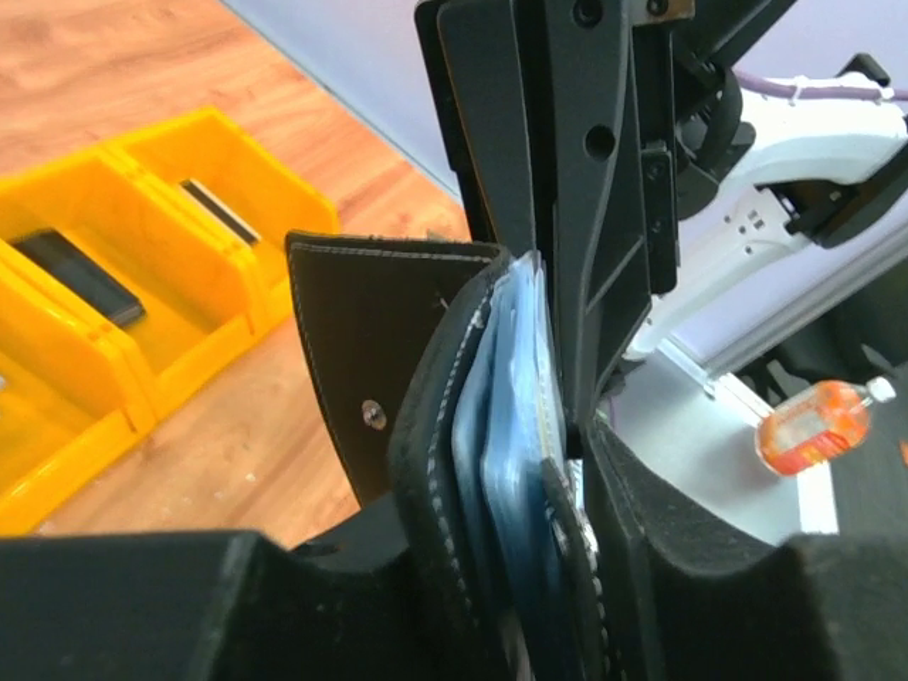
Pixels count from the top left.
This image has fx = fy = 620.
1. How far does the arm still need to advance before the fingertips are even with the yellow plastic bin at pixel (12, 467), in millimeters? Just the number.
98
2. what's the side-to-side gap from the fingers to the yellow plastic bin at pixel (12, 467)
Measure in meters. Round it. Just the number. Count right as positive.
-0.33
